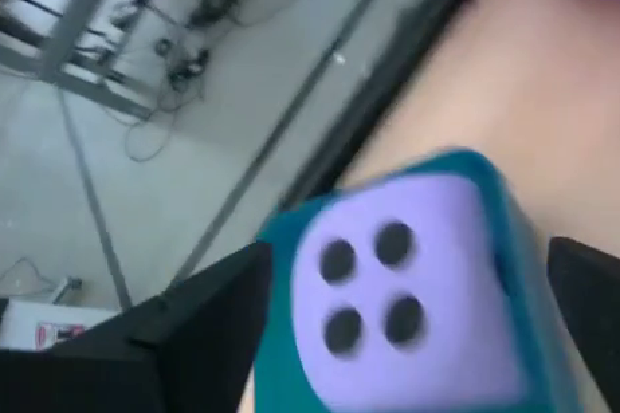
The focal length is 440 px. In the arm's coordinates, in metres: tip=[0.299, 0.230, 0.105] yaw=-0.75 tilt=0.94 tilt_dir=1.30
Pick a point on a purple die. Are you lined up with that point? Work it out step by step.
Purple die: pixel (404, 294)
Going straight down, the gripper lands at: (449, 274)
Gap right in the picture ≈ -0.016 m
Gap up in the picture ≈ -0.004 m
Picture right, in the arm's axes = (cos(yaw), sin(yaw)) = (cos(-0.75), sin(-0.75)) = (0.732, -0.682)
Picture up, in the arm's axes = (-sin(yaw), cos(yaw)) = (0.682, 0.732)
Move = gap right × picture right + gap up × picture up = -0.016 × (0.732, -0.682) + (-0.004) × (0.682, 0.732) = (-0.014, 0.008) m
Goal = tip + move = (0.299, 0.230) + (-0.014, 0.008) = (0.285, 0.238) m
Length of the move = √((-0.014)² + 0.008²) = 0.016 m
Lined up (within 0.02 m)? 0.016 < 0.02, so yes
